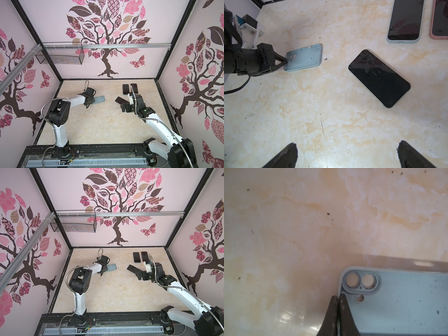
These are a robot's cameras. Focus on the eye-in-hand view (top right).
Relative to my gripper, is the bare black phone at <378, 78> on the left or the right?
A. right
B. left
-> A. right
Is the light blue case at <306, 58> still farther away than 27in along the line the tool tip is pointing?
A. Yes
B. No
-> B. No
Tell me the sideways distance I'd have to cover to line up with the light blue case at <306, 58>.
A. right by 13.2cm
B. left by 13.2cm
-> B. left by 13.2cm
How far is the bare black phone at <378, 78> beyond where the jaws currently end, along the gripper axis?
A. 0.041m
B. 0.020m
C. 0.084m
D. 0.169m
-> D. 0.169m
